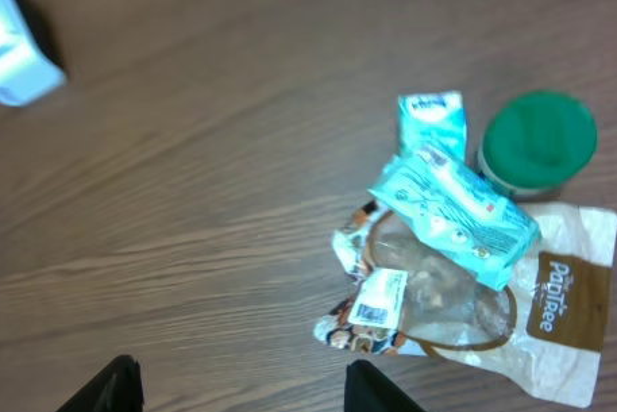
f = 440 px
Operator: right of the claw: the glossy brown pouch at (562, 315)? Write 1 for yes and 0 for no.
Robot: 1
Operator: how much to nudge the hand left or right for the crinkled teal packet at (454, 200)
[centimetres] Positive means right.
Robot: 15.3
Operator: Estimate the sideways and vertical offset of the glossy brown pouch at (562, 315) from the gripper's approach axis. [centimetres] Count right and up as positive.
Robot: 23.3, -13.2
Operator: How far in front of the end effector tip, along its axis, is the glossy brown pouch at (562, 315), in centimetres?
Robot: 20.0
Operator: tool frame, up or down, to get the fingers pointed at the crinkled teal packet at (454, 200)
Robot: down
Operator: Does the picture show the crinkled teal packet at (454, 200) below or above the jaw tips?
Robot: above
